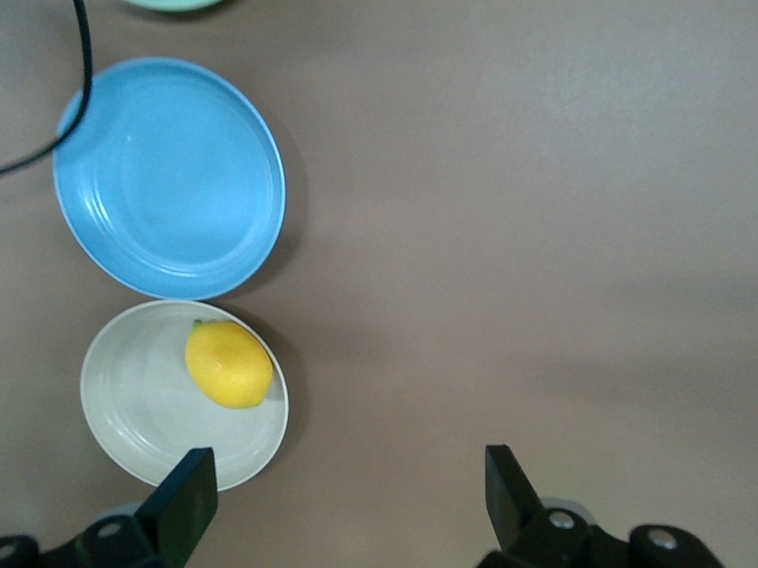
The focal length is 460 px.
> How far apart sideways are the gripper tips and the lemon, and in what direction, in cm?
11 left
